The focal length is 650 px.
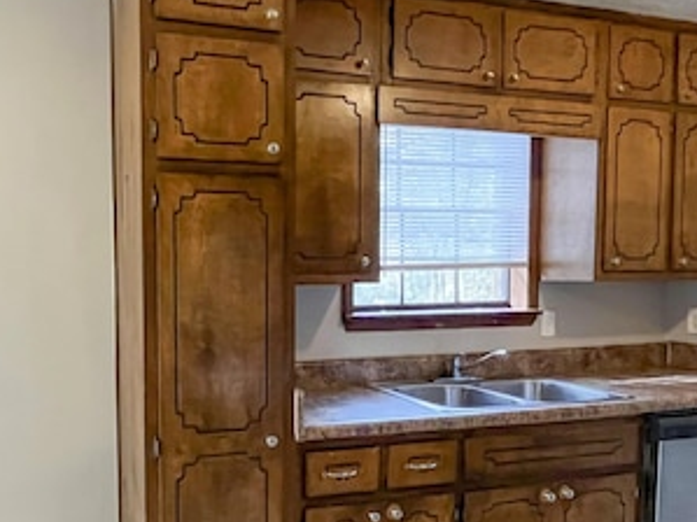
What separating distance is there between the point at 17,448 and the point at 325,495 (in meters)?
1.13

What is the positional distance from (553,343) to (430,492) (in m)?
1.31

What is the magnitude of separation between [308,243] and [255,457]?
791 millimetres

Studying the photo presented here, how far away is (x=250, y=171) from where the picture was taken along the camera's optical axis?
6.20 ft

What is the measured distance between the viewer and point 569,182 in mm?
3109

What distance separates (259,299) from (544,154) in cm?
182

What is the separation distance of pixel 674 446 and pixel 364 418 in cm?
122

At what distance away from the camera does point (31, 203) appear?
86.0 inches

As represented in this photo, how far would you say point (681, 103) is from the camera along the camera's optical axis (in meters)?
3.23

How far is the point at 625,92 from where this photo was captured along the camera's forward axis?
307 cm

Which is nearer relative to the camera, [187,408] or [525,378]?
[187,408]

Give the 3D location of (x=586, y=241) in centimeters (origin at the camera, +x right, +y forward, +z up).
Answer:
(95, 303, 7)

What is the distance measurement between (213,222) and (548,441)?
1.44m

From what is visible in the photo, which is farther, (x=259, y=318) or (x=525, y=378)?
(x=525, y=378)

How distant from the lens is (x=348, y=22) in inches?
96.1

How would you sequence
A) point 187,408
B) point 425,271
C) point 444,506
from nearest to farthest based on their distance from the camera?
1. point 187,408
2. point 444,506
3. point 425,271

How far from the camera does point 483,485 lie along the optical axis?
2313 mm

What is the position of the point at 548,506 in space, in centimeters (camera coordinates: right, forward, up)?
(68, 244, -88)

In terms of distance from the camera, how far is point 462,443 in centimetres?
227

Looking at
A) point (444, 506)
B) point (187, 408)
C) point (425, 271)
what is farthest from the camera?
point (425, 271)

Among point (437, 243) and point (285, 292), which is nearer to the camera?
point (285, 292)

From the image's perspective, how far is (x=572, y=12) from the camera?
2923 millimetres

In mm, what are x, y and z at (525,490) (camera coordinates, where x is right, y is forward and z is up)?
(587, 2398, -809)
